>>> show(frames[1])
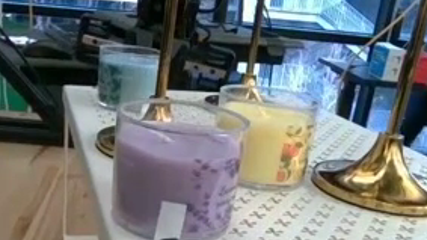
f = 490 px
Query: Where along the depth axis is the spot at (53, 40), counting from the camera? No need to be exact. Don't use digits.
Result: One hundred twenty-nine centimetres.
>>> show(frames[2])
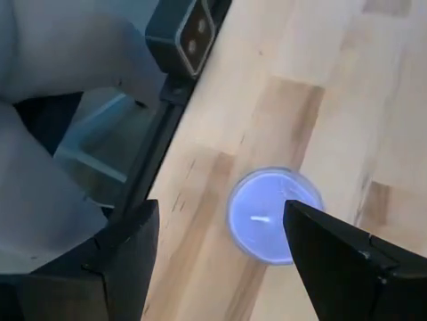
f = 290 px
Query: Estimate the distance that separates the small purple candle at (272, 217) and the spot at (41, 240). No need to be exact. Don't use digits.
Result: Fifty-eight centimetres.
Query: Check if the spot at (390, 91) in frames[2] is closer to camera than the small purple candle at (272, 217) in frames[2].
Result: No.
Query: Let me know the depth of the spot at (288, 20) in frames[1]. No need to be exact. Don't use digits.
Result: Three hundred eighty-nine centimetres.
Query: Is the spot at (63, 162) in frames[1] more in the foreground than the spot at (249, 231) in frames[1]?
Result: No.
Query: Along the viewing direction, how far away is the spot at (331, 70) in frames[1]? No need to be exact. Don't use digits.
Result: Two hundred ninety-five centimetres.
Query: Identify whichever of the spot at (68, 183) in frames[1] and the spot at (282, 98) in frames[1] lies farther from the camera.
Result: The spot at (68, 183) in frames[1].
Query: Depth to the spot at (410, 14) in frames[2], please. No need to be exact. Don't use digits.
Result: Twenty-two centimetres.
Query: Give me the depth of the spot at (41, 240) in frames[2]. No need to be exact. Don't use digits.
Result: Fifty-seven centimetres.
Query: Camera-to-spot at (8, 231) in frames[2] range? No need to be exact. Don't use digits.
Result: Fifty-three centimetres.
